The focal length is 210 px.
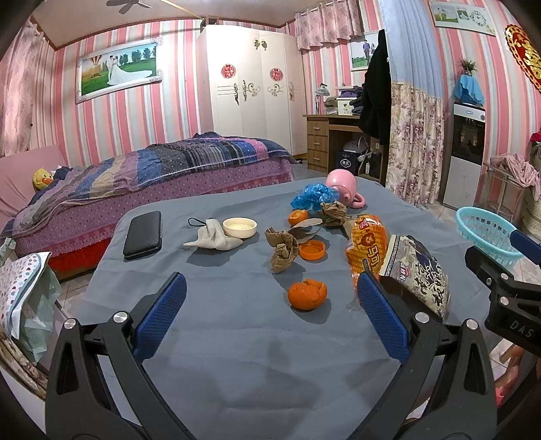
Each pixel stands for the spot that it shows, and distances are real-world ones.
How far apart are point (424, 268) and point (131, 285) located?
0.419 m

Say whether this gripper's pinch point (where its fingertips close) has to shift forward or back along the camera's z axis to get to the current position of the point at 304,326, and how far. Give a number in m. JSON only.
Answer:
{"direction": "forward", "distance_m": 0.073}

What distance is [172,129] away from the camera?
2.644m

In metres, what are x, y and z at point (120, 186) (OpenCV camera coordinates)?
(-0.816, -0.158, 0.921)

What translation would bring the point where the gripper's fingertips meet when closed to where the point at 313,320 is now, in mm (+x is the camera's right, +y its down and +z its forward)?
(49, 83, 79)

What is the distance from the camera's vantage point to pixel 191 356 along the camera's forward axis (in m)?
0.169

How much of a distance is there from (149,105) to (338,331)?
10.644ft

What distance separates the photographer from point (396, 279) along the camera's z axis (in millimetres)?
192

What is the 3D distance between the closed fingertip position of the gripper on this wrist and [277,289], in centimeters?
14.1

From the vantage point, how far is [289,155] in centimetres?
141.7

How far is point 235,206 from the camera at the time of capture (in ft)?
1.478

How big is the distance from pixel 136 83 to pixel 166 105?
62.1cm

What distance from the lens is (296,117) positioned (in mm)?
3031

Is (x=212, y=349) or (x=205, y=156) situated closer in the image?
(x=212, y=349)

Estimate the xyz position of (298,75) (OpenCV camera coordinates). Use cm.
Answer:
(45.1, -222.6, 279.1)

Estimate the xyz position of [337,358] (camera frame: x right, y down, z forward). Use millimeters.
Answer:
(66, 141, 163)

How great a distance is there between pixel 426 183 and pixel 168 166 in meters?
1.894

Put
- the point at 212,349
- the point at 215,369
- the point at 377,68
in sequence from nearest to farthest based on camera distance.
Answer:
1. the point at 215,369
2. the point at 212,349
3. the point at 377,68

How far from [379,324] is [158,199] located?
1211mm

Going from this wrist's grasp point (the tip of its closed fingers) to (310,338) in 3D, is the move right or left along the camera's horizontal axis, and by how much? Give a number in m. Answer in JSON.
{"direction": "right", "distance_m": 0.042}

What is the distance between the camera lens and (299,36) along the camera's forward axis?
7.974ft

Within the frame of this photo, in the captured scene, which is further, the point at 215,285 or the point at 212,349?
the point at 215,285

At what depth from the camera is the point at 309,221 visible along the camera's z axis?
0.343m

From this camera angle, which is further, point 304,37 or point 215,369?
point 304,37

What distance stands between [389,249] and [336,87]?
9.431 feet

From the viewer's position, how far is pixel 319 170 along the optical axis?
263.7 cm

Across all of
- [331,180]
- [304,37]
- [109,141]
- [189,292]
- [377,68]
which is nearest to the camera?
[189,292]
